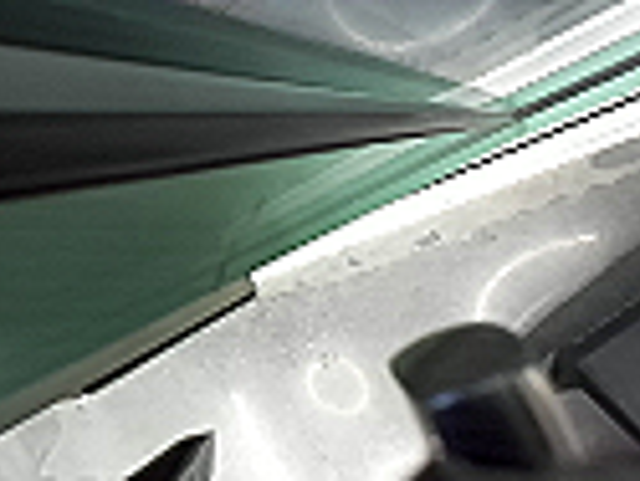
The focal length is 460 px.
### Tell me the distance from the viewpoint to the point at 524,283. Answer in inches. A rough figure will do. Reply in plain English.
Roughly 39 inches from the viewpoint.

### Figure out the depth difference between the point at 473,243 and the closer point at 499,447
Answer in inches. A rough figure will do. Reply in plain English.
About 37 inches.

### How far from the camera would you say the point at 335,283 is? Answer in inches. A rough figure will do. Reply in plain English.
Depth: 48 inches.

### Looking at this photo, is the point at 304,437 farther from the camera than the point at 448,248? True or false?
true

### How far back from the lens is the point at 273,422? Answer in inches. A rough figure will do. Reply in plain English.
It's roughly 57 inches from the lens.

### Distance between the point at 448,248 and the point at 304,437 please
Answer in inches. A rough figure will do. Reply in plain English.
Roughly 30 inches in a straight line.

